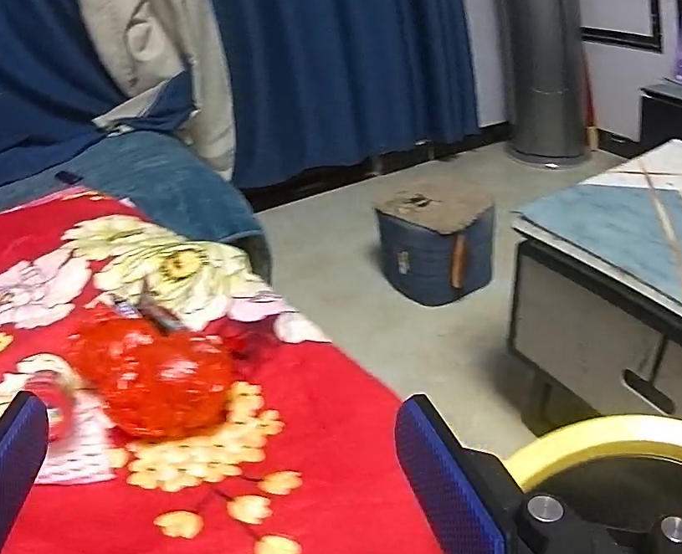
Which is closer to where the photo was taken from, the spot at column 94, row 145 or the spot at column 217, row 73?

spot at column 94, row 145

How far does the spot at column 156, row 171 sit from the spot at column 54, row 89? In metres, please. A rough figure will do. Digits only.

0.8

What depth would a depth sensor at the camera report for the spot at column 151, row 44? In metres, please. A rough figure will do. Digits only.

1.5

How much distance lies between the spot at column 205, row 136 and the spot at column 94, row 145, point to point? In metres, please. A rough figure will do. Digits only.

0.5

